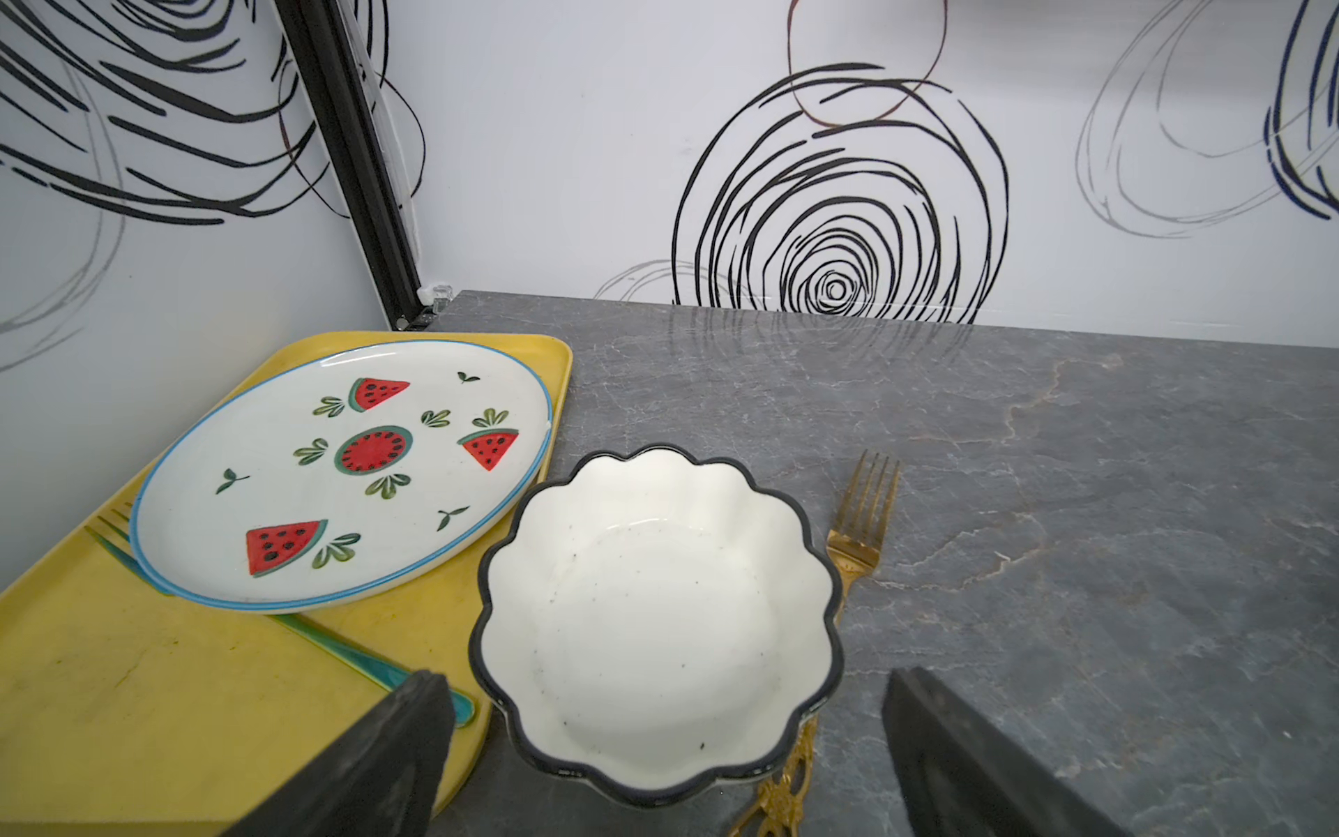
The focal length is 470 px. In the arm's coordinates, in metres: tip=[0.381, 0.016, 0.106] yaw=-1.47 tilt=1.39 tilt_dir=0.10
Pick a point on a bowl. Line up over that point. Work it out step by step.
Bowl: at (657, 646)
Where the gripper would land: (655, 795)
Offset right in the picture ≈ 0.001 m
Offset up in the picture ≈ 0.059 m
Picture right, in the arm's axes = (cos(yaw), sin(yaw)) = (cos(-1.47), sin(-1.47)) = (0.101, -0.995)
Picture up, in the arm's axes = (-sin(yaw), cos(yaw)) = (0.995, 0.101)
Move = offset right × picture right + offset up × picture up = 0.001 × (0.101, -0.995) + 0.059 × (0.995, 0.101) = (0.059, 0.005) m
New position = tip + move = (0.381, 0.016) + (0.059, 0.005) = (0.440, 0.021) m
Length of the move = √(0.059² + 0.005²) = 0.059 m
Already lined up (within 0.02 m)? 0.059 ≥ 0.02, so no
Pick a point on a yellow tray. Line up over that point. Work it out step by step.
Yellow tray: at (169, 704)
Where the gripper would land: (655, 795)
Offset right in the picture ≈ -0.190 m
Offset up in the picture ≈ 0.037 m
Picture right, in the arm's axes = (cos(yaw), sin(yaw)) = (cos(-1.47), sin(-1.47)) = (0.101, -0.995)
Picture up, in the arm's axes = (-sin(yaw), cos(yaw)) = (0.995, 0.101)
Move = offset right × picture right + offset up × picture up = -0.190 × (0.101, -0.995) + 0.037 × (0.995, 0.101) = (0.018, 0.193) m
New position = tip + move = (0.381, 0.016) + (0.018, 0.193) = (0.399, 0.209) m
Length of the move = √(0.018² + 0.193²) = 0.194 m
Already lined up (within 0.02 m)? 0.194 ≥ 0.02, so no
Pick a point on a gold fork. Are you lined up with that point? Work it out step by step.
Gold fork: at (858, 530)
Where the gripper would land: (655, 795)
Offset right in the picture ≈ 0.110 m
Offset up in the picture ≈ 0.127 m
Picture right, in the arm's axes = (cos(yaw), sin(yaw)) = (cos(-1.47), sin(-1.47)) = (0.101, -0.995)
Picture up, in the arm's axes = (-sin(yaw), cos(yaw)) = (0.995, 0.101)
Move = offset right × picture right + offset up × picture up = 0.110 × (0.101, -0.995) + 0.127 × (0.995, 0.101) = (0.137, -0.097) m
New position = tip + move = (0.381, 0.016) + (0.137, -0.097) = (0.518, -0.081) m
Length of the move = √(0.137² + (-0.097)²) = 0.168 m
Lined up (within 0.02 m)? 0.168 ≥ 0.02, so no
